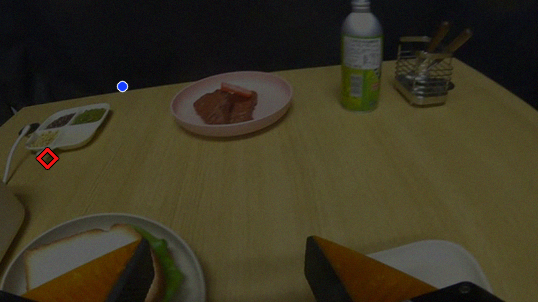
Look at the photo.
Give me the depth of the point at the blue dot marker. 79.1 centimeters
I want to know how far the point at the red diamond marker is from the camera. 43.0 centimeters
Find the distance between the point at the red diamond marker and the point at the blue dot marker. 43.3 centimeters
